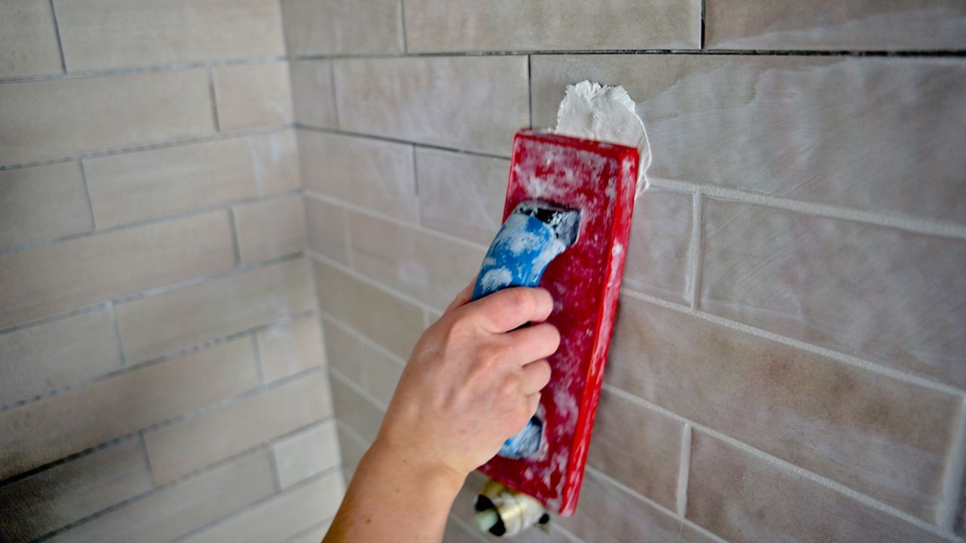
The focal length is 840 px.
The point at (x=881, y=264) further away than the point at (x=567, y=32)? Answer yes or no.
no

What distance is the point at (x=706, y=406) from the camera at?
22.7 in

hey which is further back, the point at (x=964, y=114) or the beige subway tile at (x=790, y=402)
the beige subway tile at (x=790, y=402)

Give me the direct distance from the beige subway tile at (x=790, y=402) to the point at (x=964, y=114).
7.7 in

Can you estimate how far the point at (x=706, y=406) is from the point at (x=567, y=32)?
11.0 in

